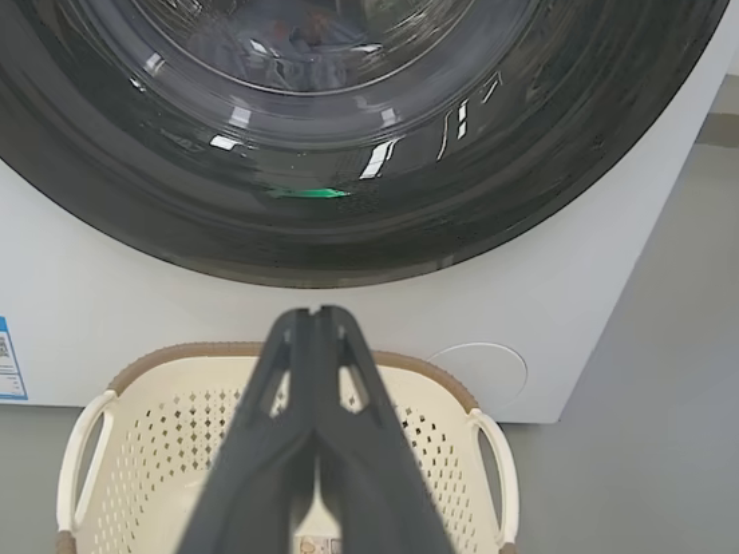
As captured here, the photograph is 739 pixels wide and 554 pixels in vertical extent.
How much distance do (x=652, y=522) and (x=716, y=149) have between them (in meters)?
0.865

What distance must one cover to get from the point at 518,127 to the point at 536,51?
46mm

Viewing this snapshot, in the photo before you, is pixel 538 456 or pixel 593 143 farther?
pixel 538 456

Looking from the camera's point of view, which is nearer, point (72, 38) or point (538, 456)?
point (72, 38)

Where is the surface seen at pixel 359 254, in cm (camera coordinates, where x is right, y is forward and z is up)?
(-0.8, 44.3, 1.5)

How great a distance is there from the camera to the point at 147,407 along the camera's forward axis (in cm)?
51.3

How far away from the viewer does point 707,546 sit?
596 millimetres

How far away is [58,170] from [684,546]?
58.2cm

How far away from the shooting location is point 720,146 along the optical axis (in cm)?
123.6

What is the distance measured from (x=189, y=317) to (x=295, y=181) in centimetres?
17.2

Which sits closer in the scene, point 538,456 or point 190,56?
point 190,56

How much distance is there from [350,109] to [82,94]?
0.168m

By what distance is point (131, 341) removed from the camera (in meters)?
0.541

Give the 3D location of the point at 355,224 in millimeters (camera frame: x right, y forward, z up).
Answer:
(-10, 432, 35)

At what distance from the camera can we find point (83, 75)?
1.231 ft

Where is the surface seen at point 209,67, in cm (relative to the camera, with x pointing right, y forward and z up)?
(-10.4, 40.7, 13.6)

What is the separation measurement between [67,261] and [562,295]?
1.266 ft

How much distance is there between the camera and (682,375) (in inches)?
29.78

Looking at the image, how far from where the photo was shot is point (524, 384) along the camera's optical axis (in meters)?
0.614

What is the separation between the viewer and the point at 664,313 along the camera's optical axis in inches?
33.10

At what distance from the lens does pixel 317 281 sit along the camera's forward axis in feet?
1.522
